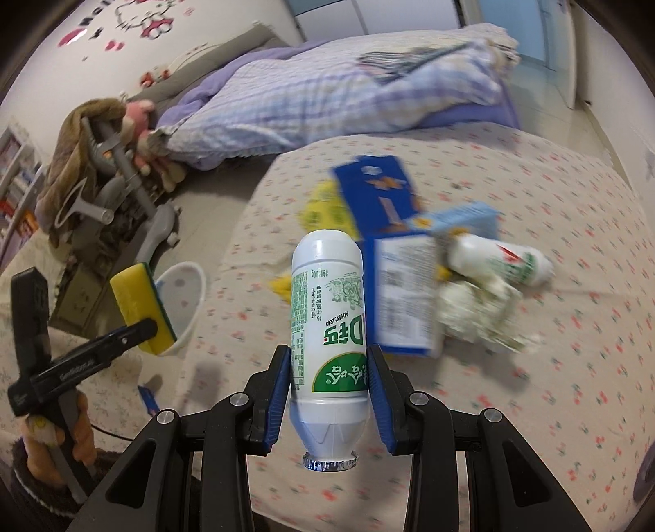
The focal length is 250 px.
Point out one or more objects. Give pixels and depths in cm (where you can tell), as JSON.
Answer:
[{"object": "sponge", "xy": [140, 303], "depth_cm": 18.9}, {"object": "white bin", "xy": [193, 269], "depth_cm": 43.3}, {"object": "blue box", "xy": [405, 294], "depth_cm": 17.3}, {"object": "floral cloth", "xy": [532, 409]}]

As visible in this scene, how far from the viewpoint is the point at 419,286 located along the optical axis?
6.61 inches

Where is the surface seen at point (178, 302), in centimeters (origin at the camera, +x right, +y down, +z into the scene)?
(-33.4, 3.0, 48.7)

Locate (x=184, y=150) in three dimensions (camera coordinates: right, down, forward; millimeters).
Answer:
(-740, -703, 993)

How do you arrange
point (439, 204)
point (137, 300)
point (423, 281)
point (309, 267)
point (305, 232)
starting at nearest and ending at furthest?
point (309, 267), point (423, 281), point (137, 300), point (439, 204), point (305, 232)

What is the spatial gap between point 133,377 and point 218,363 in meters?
0.637

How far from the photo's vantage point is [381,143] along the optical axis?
0.385 meters

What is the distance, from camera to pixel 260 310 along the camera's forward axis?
29.4 centimetres

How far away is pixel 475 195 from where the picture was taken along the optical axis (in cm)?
27.2

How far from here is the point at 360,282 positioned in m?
0.120

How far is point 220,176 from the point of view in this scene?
127.3 centimetres

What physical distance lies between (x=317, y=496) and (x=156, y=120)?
1910 millimetres

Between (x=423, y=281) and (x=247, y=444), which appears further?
(x=423, y=281)

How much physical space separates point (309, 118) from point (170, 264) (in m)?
0.917

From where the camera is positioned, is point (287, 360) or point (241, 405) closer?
point (241, 405)

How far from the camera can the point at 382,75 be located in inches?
12.71

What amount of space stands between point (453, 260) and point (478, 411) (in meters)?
0.135

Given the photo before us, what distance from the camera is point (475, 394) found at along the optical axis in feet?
0.579
